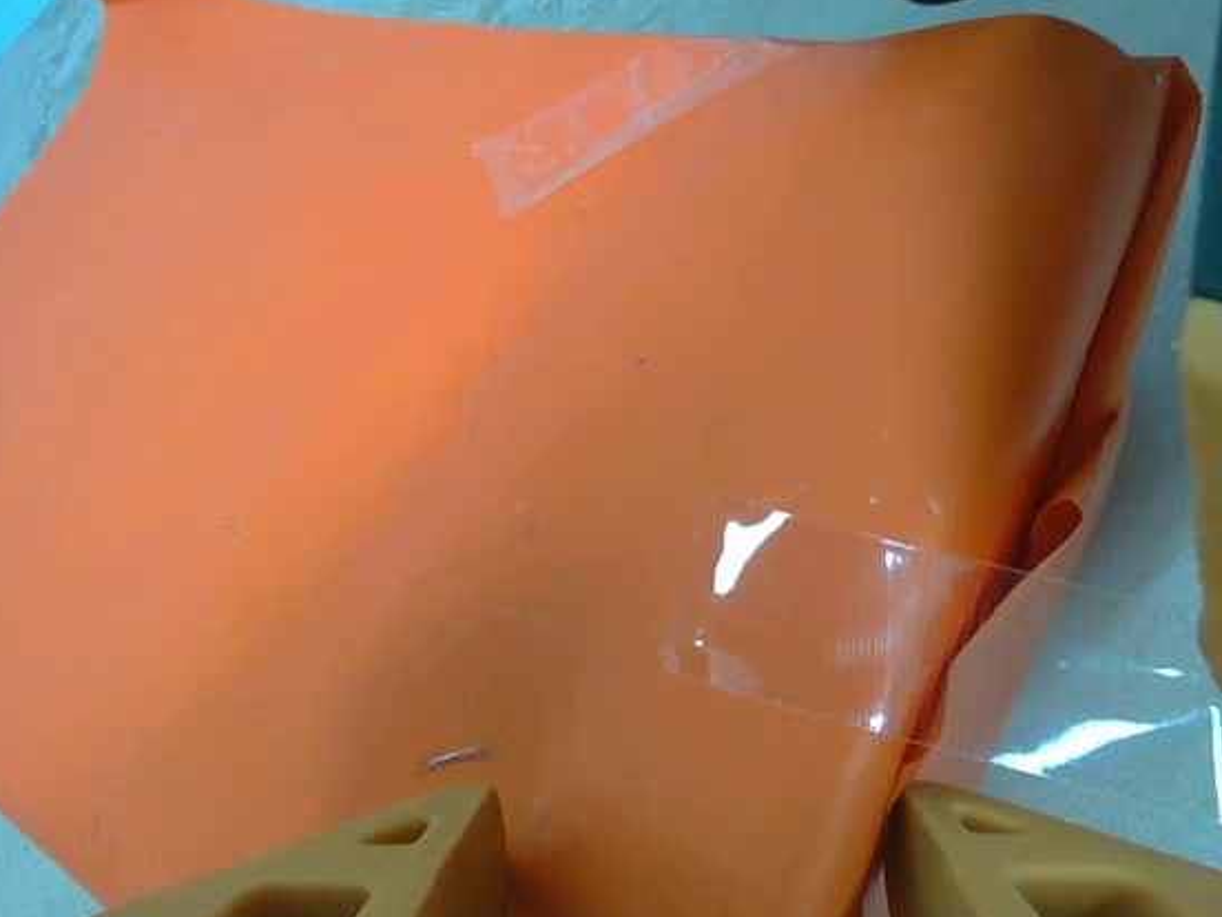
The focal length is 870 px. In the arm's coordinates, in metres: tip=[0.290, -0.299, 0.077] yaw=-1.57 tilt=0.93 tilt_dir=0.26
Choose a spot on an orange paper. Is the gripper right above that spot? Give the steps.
Orange paper: at (428, 426)
Going straight down, the gripper lands at: (691, 823)
Error right in the picture ≈ -0.035 m
Error up in the picture ≈ 0.051 m
Picture right, in the arm's axes = (cos(yaw), sin(yaw)) = (cos(-1.57), sin(-1.57)) = (0.001, -1.000)
Picture up, in the arm's axes = (-sin(yaw), cos(yaw)) = (1.000, 0.001)
Move = error right * picture right + error up * picture up = -0.035 * (0.001, -1.000) + 0.051 * (1.000, 0.001) = (0.051, 0.035) m
New position = tip + move = (0.290, -0.299) + (0.051, 0.035) = (0.341, -0.264) m
Length of the move = sqrt(0.051^2 + 0.035^2) = 0.062 m
Lined up (within 0.02 m)? 0.062 >= 0.02, so no
